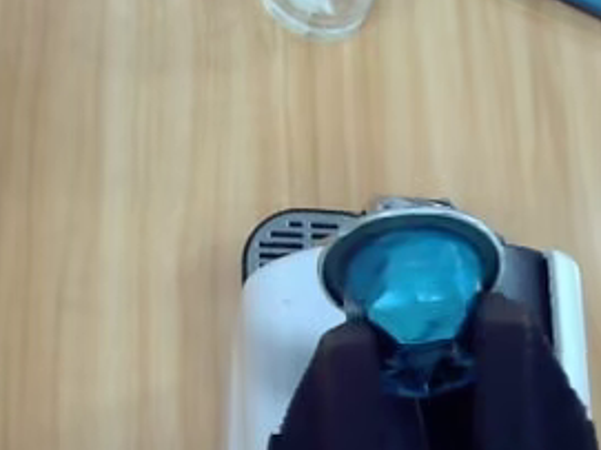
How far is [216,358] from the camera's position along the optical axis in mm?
358

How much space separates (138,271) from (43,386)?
7.3 cm

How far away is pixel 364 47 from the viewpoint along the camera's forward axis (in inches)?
17.04

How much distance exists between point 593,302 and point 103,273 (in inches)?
11.56

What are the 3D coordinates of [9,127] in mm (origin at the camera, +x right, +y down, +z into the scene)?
(-143, -46, 381)

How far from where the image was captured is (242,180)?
0.393 metres

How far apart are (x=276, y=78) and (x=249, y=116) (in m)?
0.030

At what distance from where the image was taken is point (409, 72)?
17.11 inches

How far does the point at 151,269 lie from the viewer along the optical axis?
0.368 meters

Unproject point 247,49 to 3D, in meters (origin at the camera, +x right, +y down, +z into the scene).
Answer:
(-0.028, -0.099, 0.418)

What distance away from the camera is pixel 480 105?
43.7 cm

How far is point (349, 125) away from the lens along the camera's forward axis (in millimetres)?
415

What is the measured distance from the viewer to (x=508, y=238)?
1.348 feet

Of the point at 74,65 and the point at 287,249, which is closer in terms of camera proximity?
the point at 287,249

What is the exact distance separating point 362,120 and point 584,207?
158 millimetres

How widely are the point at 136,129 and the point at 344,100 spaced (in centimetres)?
11.9

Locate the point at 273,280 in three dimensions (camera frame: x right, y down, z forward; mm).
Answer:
(-7, 15, 184)

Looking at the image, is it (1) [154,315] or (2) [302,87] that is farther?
(2) [302,87]

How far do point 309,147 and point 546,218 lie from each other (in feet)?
0.520

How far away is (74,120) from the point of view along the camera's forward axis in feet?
1.271
